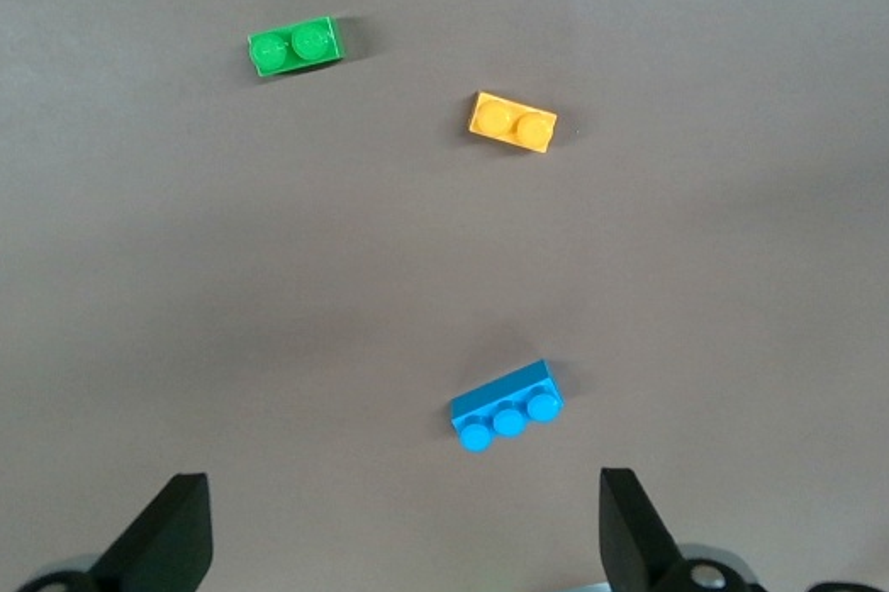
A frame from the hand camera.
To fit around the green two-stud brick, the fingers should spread 30 millimeters.
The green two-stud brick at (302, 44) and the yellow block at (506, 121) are 158 millimeters apart.
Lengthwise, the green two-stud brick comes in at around 65 millimeters.
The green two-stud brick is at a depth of 470 millimeters.
